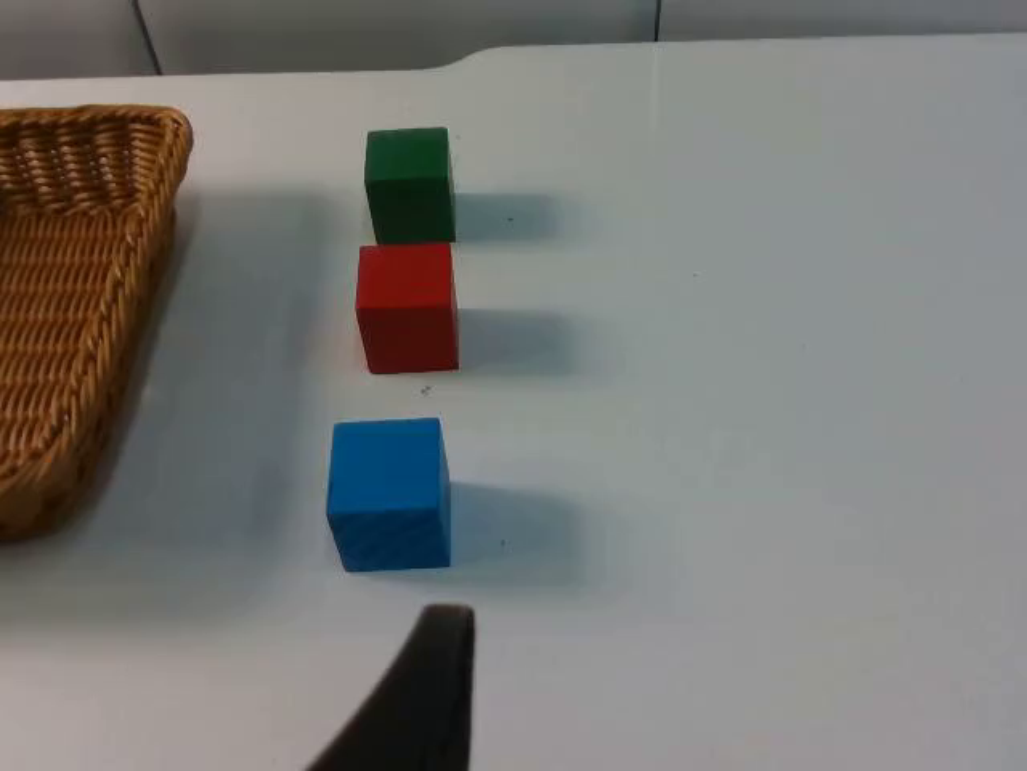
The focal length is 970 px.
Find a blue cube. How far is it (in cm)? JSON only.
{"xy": [389, 492], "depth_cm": 41.6}
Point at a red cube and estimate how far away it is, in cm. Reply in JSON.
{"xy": [408, 307], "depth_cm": 49.3}
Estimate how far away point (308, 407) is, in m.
0.517
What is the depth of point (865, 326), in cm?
54.0
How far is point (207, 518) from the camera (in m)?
0.472
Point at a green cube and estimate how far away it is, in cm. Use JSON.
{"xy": [408, 183], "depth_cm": 56.7}
